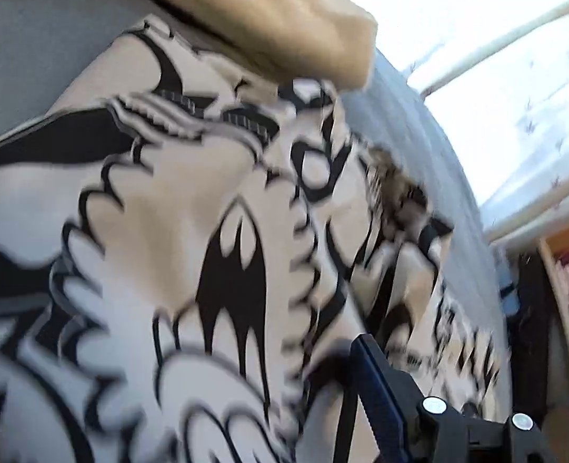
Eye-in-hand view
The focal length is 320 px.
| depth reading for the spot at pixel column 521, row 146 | 42 inches |
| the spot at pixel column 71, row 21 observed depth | 5 inches |
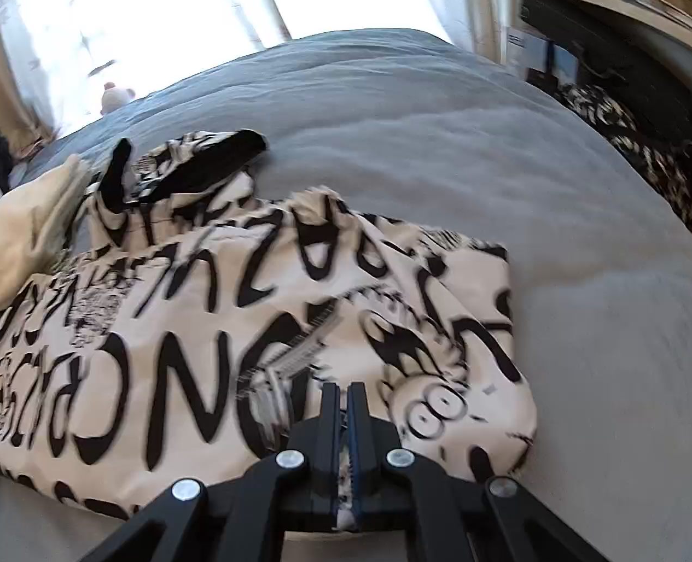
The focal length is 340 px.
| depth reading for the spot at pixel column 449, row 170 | 14 inches |
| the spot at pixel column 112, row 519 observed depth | 6 inches |
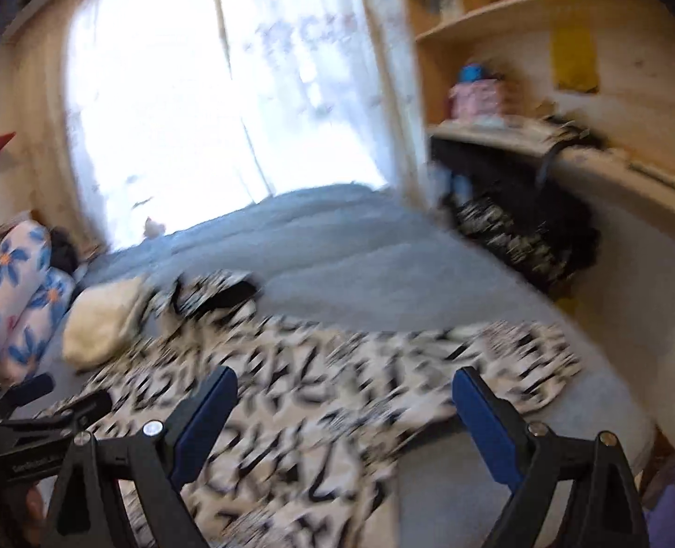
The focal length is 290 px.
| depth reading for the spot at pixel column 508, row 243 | 31 inches |
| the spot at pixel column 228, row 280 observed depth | 28 inches |
